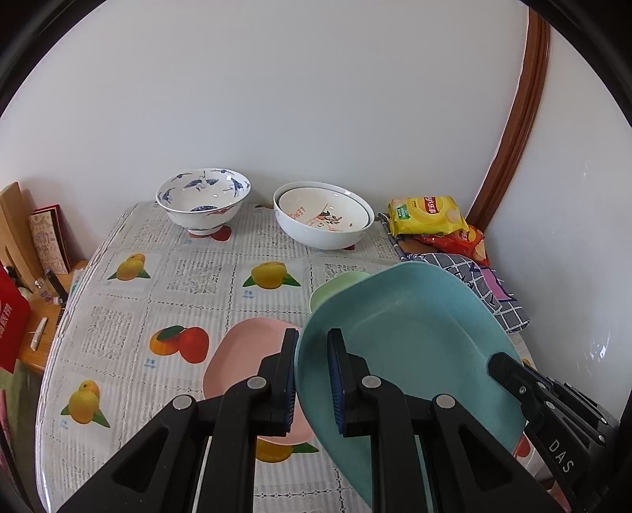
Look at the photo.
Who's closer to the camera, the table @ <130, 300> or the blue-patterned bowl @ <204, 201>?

the table

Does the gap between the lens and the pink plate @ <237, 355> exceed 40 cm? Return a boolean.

false

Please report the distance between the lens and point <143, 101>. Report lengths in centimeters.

31.7 cm

